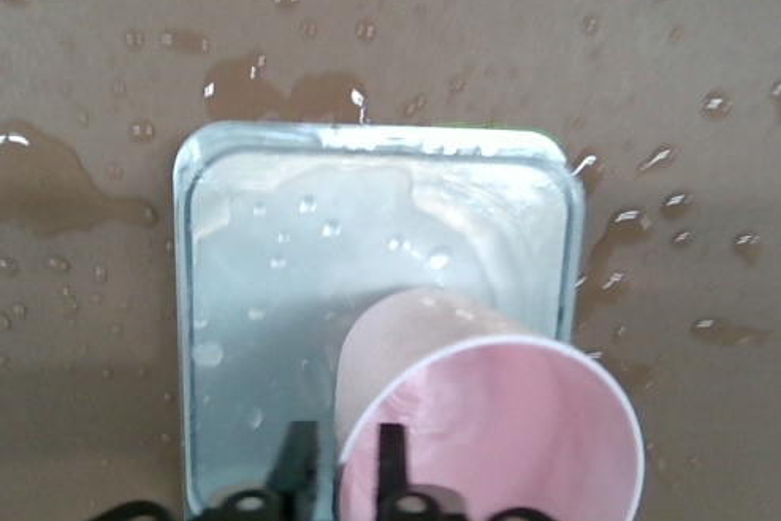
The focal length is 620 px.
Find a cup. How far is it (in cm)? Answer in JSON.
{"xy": [515, 422], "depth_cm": 21.4}
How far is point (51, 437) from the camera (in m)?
0.248
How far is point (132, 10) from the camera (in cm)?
22.3
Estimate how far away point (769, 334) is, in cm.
28.5
